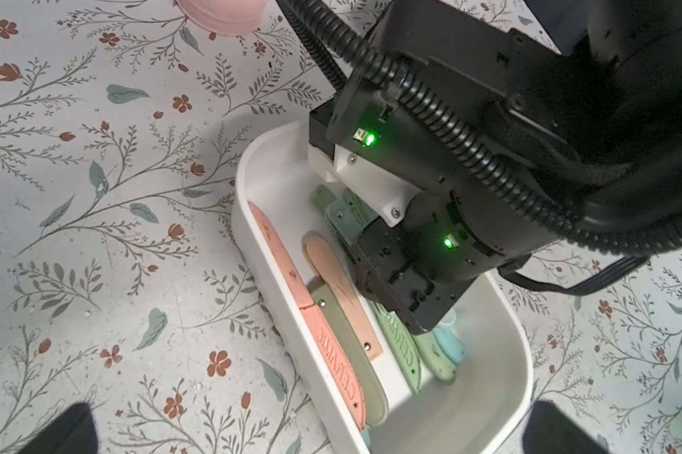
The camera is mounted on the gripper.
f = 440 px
Aligning the TCP with the white storage box seen at (445, 429) requires a shift to the right.
Measured at the fingertips, my distance to the beige fruit knife handle seen at (319, 253) is 263 millimeters.
The white storage box seen at (445, 429) lies ahead of the gripper tips, along the gripper axis, by 140 millimeters.
Pointing the TCP at the white storage box seen at (445, 429) means moving it in the image down.
